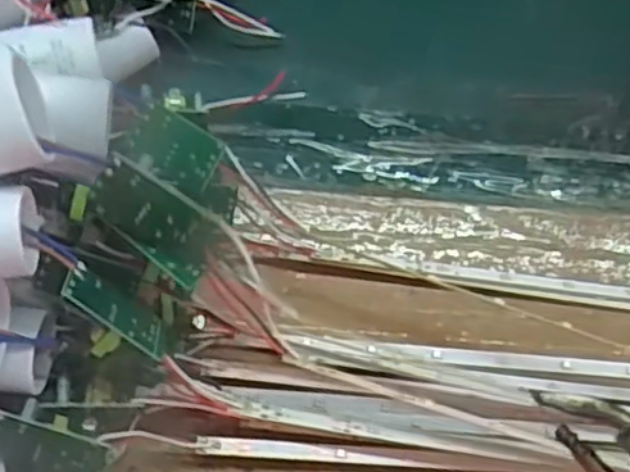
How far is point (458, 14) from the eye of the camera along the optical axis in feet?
1.188

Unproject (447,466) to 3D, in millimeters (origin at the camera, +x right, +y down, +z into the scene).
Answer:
(49, 85, 295)

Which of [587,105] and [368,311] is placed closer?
[368,311]

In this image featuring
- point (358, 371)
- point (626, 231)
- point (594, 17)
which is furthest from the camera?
point (594, 17)

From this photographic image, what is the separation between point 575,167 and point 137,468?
21.8 cm

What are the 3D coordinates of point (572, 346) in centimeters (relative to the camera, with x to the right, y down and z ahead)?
(10.1, 4.4, 31.6)

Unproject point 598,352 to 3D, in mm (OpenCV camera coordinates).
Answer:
(111, 46, 316)

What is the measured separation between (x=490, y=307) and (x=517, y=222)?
0.039 metres

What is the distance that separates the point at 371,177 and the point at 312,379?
0.295 ft

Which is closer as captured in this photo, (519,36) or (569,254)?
(569,254)

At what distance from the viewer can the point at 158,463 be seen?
28.7cm

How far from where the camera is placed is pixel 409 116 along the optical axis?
34.2 centimetres

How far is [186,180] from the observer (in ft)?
0.918

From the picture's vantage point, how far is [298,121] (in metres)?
0.336

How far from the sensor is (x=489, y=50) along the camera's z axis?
35.8 centimetres

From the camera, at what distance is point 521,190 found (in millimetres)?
337

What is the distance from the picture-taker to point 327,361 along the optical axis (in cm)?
29.9

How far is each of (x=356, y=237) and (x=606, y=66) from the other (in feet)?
0.475

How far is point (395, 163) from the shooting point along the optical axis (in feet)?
1.100

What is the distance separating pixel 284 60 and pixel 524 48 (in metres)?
0.109

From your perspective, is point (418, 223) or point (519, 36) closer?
point (418, 223)

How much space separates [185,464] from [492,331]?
0.424ft

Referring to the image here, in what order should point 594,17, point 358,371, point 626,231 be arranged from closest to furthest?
point 358,371 < point 626,231 < point 594,17
